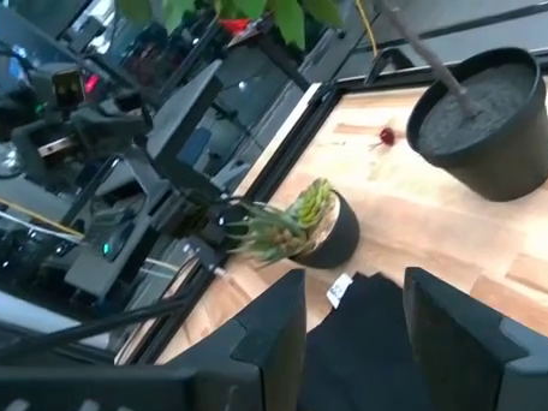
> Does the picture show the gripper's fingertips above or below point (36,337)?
The gripper's fingertips appear above point (36,337) in the picture.
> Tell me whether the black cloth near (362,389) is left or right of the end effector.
Hmm, right.
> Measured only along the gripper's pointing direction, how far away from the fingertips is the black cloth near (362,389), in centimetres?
17.6 cm forward.
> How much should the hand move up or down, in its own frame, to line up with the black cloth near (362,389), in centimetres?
Move 21.2 cm down.
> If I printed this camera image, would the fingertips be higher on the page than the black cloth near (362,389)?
Yes.
